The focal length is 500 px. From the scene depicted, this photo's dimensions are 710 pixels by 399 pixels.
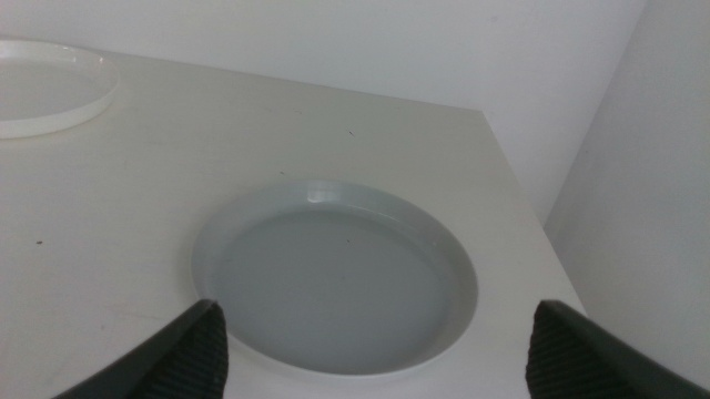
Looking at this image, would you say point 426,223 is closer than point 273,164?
Yes

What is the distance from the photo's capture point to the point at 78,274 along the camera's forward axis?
1.017 ft

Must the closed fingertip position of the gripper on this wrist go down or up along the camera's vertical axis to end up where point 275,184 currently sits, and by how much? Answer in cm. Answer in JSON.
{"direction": "up", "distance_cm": 4.3}

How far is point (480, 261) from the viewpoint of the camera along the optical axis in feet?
1.252

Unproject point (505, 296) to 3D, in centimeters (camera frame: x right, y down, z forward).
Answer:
(10.5, 6.9, 35.2)

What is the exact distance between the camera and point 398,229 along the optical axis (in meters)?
0.394

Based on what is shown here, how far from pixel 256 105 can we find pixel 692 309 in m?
0.470

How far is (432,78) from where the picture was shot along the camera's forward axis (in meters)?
0.621

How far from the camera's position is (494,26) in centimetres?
58.6

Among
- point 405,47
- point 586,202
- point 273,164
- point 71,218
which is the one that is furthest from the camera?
point 586,202

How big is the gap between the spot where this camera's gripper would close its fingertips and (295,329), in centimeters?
19.1

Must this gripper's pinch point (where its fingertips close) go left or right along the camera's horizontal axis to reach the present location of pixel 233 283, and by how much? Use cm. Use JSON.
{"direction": "left", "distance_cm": 8.4}

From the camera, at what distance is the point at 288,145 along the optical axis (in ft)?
1.592

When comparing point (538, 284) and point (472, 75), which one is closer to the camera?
point (538, 284)

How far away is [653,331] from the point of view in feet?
1.655

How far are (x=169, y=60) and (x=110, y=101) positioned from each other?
133 mm

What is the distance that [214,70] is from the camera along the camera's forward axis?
0.607 meters

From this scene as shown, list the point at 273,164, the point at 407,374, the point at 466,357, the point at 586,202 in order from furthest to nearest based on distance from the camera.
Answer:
the point at 586,202 > the point at 273,164 > the point at 466,357 > the point at 407,374

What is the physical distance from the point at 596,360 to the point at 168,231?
319 millimetres

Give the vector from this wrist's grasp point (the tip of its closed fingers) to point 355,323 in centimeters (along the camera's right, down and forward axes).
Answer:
(-0.6, 4.5, 19.2)

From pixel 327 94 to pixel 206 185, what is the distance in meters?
0.244

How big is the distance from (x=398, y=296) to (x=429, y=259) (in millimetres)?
48

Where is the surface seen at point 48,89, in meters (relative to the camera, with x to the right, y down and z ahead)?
(-0.304, -0.108, 0.498)

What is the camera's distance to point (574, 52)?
0.606 meters

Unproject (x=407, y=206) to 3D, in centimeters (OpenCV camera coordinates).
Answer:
(4.2, 0.7, 39.8)

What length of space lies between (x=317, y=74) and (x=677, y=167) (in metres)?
0.403

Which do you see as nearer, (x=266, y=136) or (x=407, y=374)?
(x=407, y=374)
